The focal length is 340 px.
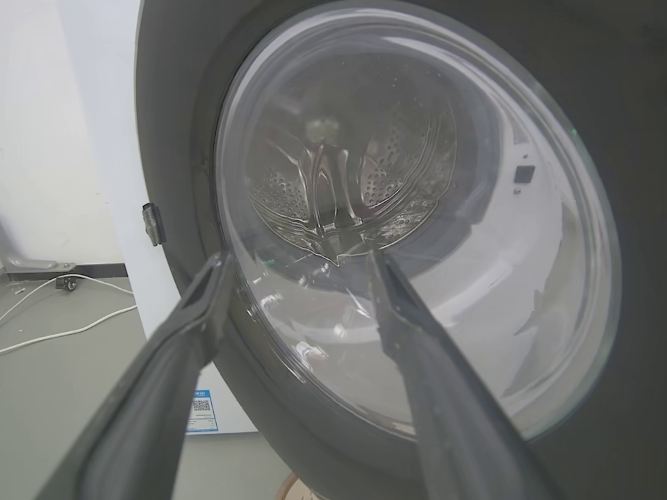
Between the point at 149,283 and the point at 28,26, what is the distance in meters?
0.816

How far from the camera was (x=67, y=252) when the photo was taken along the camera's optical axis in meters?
1.008

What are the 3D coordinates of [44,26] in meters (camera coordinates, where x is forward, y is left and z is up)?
(0.723, 0.695, 0.540)

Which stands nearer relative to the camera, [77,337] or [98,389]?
[98,389]

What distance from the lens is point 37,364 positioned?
75.2cm

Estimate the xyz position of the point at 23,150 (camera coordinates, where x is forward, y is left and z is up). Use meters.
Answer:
(0.851, 0.859, 0.276)

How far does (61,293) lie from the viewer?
3.259ft

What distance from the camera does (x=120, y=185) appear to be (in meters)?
0.369

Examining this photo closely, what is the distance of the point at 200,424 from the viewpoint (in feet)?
1.884

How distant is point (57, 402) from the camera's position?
0.666 metres

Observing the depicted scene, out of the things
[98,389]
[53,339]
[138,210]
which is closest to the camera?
[138,210]

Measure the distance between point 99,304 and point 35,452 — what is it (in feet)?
1.497

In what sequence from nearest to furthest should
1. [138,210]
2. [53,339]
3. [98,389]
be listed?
[138,210] → [98,389] → [53,339]

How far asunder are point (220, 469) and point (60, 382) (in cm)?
45.2

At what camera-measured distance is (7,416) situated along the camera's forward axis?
63.0cm

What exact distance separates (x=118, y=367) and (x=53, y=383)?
0.139m

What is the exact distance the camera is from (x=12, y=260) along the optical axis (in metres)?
0.971

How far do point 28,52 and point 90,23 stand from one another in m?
0.739

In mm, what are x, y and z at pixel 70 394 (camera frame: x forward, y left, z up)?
(685, 564, -311)

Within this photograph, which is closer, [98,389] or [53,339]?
[98,389]

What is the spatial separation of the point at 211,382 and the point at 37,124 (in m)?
0.866

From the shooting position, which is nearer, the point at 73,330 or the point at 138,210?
the point at 138,210

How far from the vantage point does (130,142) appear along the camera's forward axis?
34.8 centimetres
